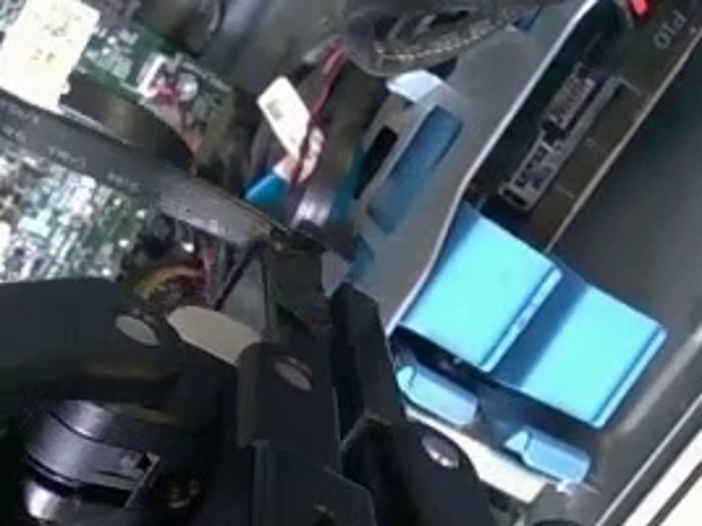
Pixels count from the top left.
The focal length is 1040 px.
- Determine whether the spot at pixel <326, 524> is located at a distance greater than 4 cm from the camera. True or false?
- True.
- Determine whether the spot at pixel <66, 289> is located at a distance greater than 8 cm from the camera. True or false?
- True.
- Determine whether the spot at pixel <464, 299> is located at a distance greater than 10 cm from the camera. True or false?
- True.
- Determine whether the spot at pixel <333, 372> is located at a distance greater than 30 cm from the camera. True or false?
- False.
